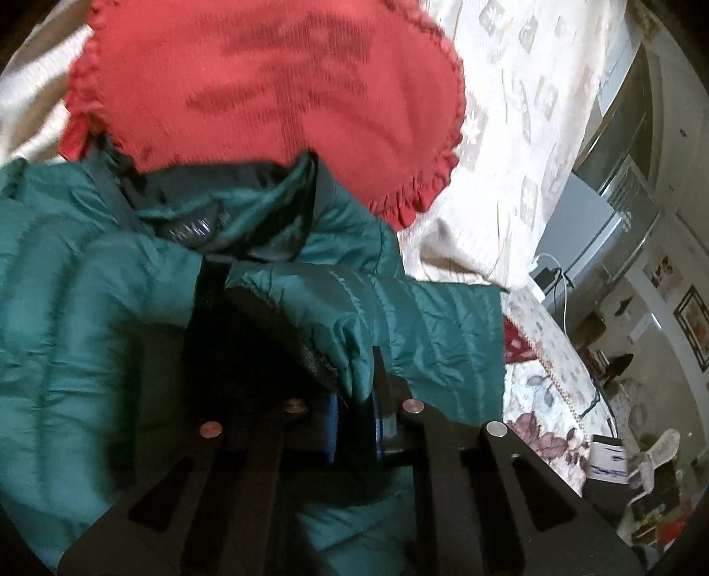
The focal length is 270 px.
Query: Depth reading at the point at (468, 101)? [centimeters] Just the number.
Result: 36.1
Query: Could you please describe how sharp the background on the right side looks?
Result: Somewhat soft and blurry.
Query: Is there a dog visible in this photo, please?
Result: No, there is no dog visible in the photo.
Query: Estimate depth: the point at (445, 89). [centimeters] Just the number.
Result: 20.8
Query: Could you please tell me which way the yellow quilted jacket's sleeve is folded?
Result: The quilted jacket is actually dark green, not yellow, and its sleeve is folded across the front.
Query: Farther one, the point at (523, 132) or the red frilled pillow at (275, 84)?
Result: point at (523, 132)
